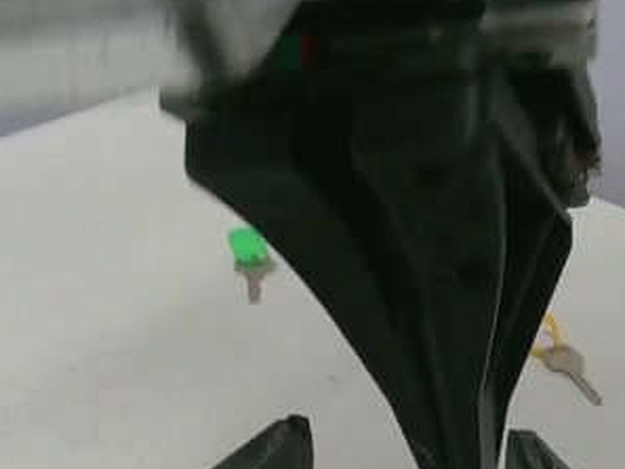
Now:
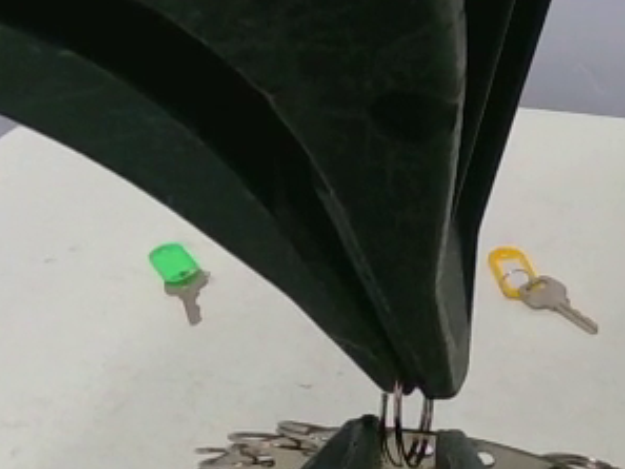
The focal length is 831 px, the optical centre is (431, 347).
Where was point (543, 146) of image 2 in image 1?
[598, 233]
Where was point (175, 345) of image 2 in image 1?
[231, 316]
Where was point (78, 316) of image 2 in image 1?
[153, 268]
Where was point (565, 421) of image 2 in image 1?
out of view
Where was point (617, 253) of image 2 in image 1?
out of view
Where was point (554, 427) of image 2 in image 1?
out of view
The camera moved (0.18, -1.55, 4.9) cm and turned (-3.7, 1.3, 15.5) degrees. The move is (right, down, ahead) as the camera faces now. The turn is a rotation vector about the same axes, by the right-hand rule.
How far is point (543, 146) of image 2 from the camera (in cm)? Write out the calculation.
Match in image 1: (598, 233)
Lens distortion: small
Without the rotation = (598, 233) rotated by (3.7, -1.3, -15.5) degrees = (537, 140)
Parallax in x = 537 − 543 = -6 px, too small to triangulate
Depth ≈ 59.1 cm
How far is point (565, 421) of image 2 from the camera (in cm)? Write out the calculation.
Match in image 1: out of view, so can't triangulate
Depth ≈ 39.4 cm
